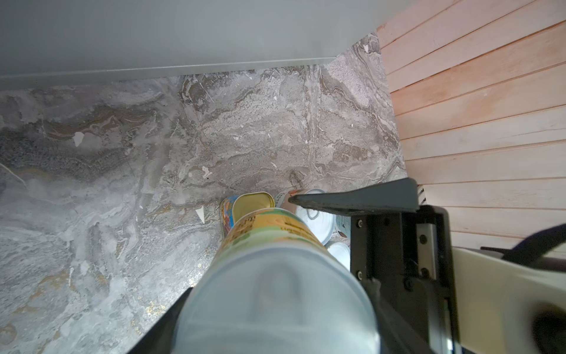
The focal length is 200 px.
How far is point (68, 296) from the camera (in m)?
0.176
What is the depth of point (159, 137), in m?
0.221
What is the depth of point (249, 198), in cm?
22.6
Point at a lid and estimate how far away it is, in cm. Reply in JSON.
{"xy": [280, 300], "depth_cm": 6.7}
